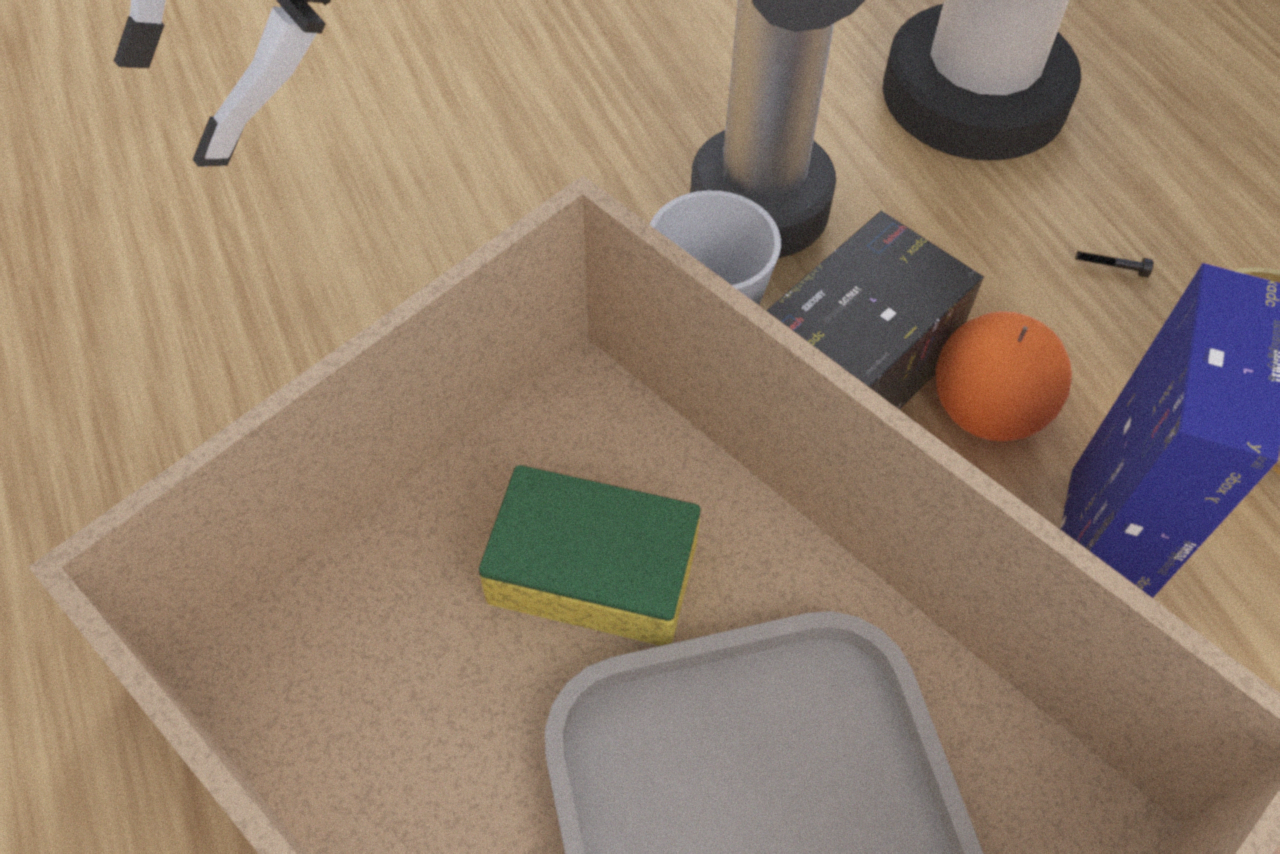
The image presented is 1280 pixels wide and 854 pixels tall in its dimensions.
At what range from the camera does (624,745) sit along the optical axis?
53.6cm

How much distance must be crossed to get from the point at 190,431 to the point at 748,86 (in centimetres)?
35.2

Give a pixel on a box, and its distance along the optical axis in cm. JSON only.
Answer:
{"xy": [1183, 432], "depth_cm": 43.7}

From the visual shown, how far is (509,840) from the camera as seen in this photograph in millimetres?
516

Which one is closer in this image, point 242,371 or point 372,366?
point 372,366

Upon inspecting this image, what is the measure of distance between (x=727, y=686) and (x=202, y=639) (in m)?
0.253

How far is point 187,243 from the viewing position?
0.705m

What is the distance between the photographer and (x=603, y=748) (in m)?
0.535

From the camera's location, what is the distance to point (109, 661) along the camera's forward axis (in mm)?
436

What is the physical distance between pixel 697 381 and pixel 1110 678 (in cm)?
23.8

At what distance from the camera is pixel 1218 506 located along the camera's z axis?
0.464 m

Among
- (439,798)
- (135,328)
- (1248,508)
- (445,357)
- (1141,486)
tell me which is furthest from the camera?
(135,328)

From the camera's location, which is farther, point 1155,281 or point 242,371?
point 1155,281

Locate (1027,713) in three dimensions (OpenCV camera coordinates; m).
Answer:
(0.182, 0.135, 0.549)

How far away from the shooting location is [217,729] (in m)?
0.541

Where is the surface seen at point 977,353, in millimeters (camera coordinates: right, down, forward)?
(172, -37, 594)

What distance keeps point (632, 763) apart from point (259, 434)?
221 mm

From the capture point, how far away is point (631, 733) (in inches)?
21.22
